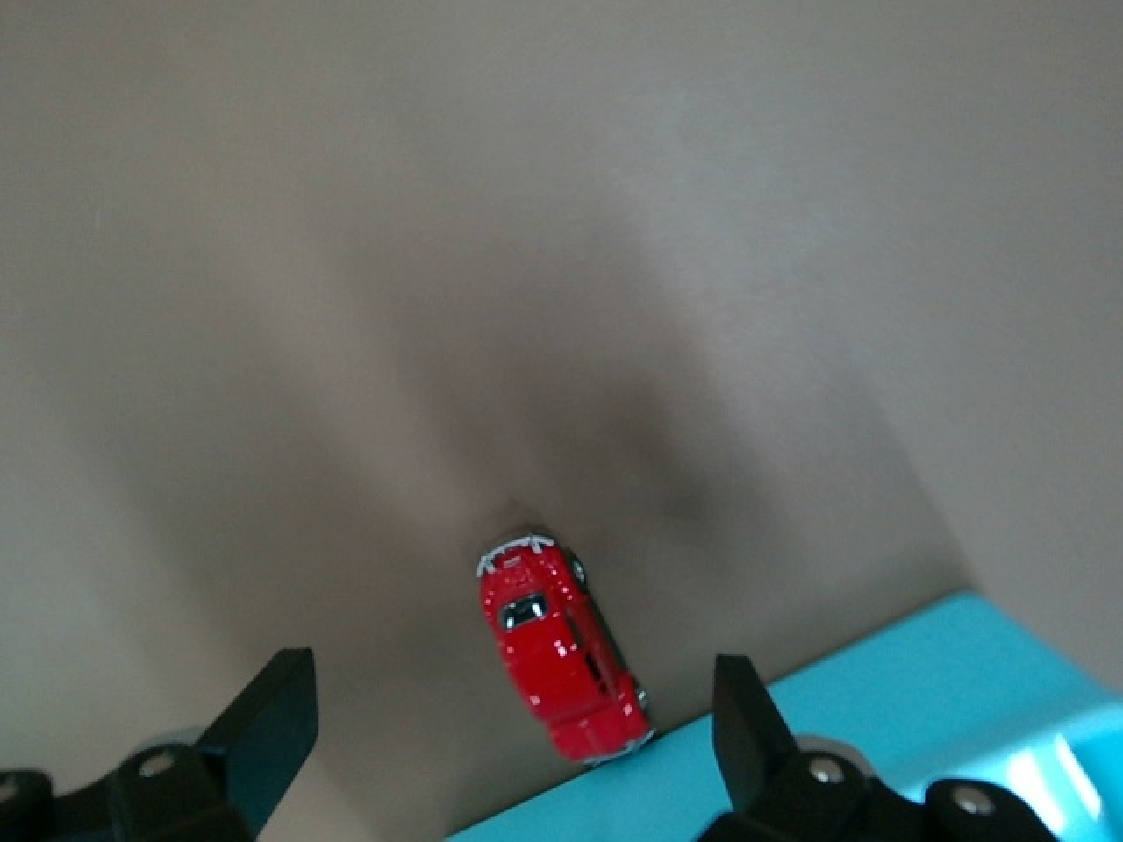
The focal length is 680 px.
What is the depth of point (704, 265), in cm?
28.1
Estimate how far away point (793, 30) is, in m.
0.259
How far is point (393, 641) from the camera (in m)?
0.334
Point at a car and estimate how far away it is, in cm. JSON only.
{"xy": [564, 658], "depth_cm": 28.2}
